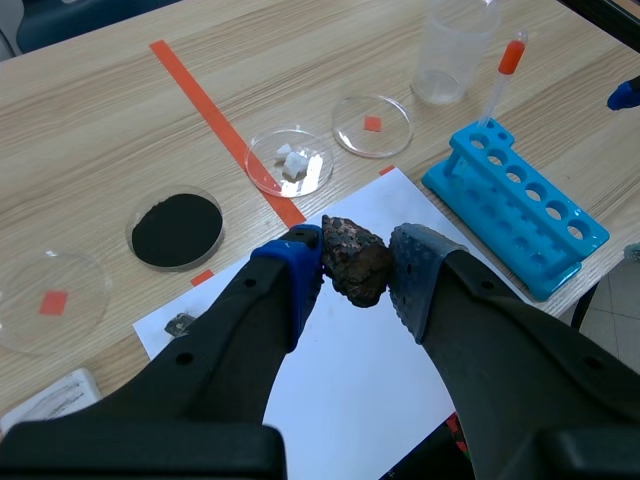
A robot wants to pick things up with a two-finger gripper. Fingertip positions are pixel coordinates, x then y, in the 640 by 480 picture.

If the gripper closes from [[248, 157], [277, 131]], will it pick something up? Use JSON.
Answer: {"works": false, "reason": "misses"}

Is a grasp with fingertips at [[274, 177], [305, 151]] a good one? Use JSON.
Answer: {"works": true}

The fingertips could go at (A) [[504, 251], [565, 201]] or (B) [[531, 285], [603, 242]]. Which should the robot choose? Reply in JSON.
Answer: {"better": "A", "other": "off_balance"}

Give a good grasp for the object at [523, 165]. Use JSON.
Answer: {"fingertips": [[483, 62], [572, 106]]}

